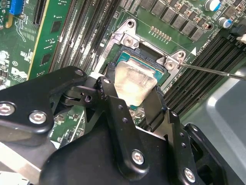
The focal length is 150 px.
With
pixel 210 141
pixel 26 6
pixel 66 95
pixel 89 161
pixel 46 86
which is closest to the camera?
pixel 89 161

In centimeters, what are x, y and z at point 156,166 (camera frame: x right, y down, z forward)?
(1.6, 3.5, 7.0)

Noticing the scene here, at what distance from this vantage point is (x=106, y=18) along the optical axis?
12.7 cm

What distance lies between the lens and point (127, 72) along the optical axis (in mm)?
140

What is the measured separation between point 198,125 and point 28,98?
0.172 m

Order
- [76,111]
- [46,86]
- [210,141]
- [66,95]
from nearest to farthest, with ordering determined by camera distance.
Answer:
[46,86] → [66,95] → [210,141] → [76,111]

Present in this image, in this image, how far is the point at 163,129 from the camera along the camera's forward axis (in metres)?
0.106

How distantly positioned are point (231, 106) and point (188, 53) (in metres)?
0.069

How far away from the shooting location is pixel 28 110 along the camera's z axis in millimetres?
61

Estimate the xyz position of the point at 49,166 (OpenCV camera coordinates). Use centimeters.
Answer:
(-2.5, 2.5, 5.2)

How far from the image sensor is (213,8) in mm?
116

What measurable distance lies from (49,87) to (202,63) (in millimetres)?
140

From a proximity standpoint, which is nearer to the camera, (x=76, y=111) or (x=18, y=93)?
(x=18, y=93)

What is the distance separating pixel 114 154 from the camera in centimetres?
6.5

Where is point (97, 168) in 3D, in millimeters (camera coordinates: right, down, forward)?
(-9, 29, 57)

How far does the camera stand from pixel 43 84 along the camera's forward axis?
78 millimetres

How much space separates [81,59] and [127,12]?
60 mm

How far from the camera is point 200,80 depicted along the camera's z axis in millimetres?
160

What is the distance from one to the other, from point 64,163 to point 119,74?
0.099 m

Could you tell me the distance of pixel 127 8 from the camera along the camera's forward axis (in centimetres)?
12.3

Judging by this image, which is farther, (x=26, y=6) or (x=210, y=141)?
(x=210, y=141)

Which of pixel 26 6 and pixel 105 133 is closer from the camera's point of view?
pixel 105 133

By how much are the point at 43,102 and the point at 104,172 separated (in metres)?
0.040
